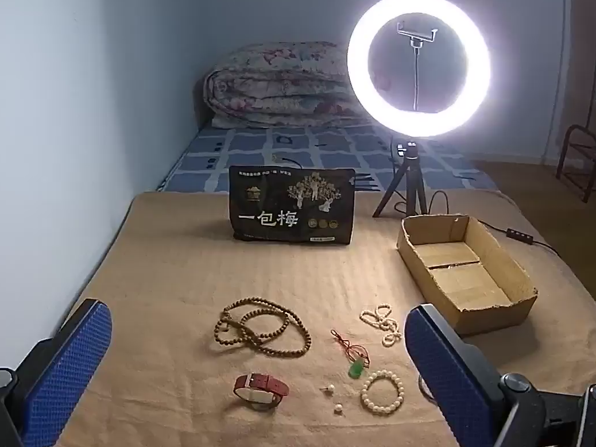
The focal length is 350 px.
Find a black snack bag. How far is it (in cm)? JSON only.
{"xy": [274, 203], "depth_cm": 66.0}
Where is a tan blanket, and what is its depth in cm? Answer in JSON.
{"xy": [156, 441], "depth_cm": 33.1}
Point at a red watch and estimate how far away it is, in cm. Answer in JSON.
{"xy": [258, 389], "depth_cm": 35.7}
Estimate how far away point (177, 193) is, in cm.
85.2
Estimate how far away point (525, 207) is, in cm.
137.3
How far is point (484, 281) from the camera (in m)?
0.522
